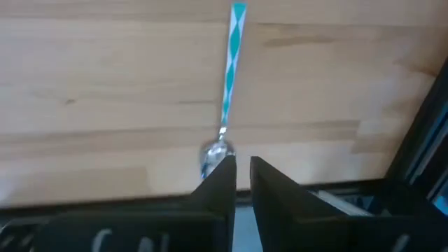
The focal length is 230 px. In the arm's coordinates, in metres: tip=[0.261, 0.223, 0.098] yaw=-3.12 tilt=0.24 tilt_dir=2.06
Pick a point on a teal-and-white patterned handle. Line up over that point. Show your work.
Teal-and-white patterned handle: at (232, 45)
Where the gripper would land: (221, 78)
Offset right in the picture ≈ 0.010 m
Offset up in the picture ≈ 0.028 m
Picture right, in the arm's axes = (cos(yaw), sin(yaw)) = (cos(-3.12), sin(-3.12)) = (-1.000, -0.022)
Picture up, in the arm's axes = (-sin(yaw), cos(yaw)) = (0.022, -1.000)
Move = offset right × picture right + offset up × picture up = 0.010 × (-1.000, -0.022) + 0.028 × (0.022, -1.000) = (-0.009, -0.028) m
Target = tip + move = (0.261, 0.223) + (-0.009, -0.028) = (0.252, 0.195) m
Distance to move = √((-0.009)² + (-0.028)²) = 0.029 m
Lined up to begin with (within 0.02 m)? 0.029 ≥ 0.02, so no
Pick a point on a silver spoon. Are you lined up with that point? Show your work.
Silver spoon: at (218, 149)
Where the gripper would land: (221, 78)
Offset right in the picture ≈ -0.003 m
Offset up in the picture ≈ -0.077 m
Picture right, in the arm's axes = (cos(yaw), sin(yaw)) = (cos(-3.12), sin(-3.12)) = (-1.000, -0.022)
Picture up, in the arm's axes = (-sin(yaw), cos(yaw)) = (0.022, -1.000)
Move = offset right × picture right + offset up × picture up = -0.003 × (-1.000, -0.022) + (-0.077) × (0.022, -1.000) = (0.001, 0.077) m
Target = tip + move = (0.261, 0.223) + (0.001, 0.077) = (0.262, 0.300) m
Distance to move = √(0.001² + 0.077²) = 0.077 m
Lined up (within 0.02 m)? 0.077 ≥ 0.02, so no
